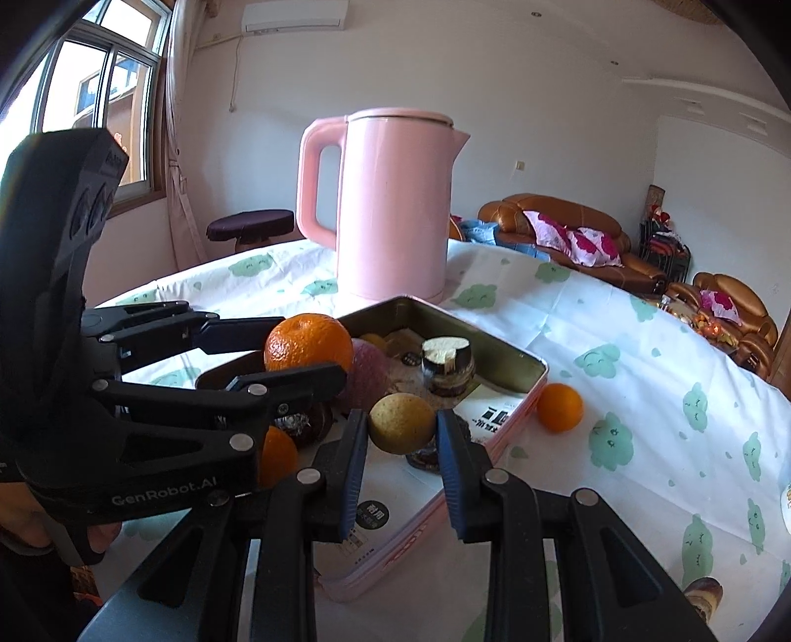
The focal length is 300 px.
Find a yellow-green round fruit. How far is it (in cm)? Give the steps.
Position in the image: (402, 422)
Endpoints: (402, 392), (402, 454)
Span in pixels = 454 - 392 = 62 px
True span ≈ 2.5 cm
Depth = focal length · true span / span in pixels = 300 · 2.5 / 62 = 12.1 cm
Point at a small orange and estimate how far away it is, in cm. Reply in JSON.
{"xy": [561, 406], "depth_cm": 19.5}
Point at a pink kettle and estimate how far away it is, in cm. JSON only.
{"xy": [388, 239], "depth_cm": 31.2}
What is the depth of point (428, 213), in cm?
30.5
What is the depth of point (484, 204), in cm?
249.4
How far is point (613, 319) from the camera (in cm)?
30.2
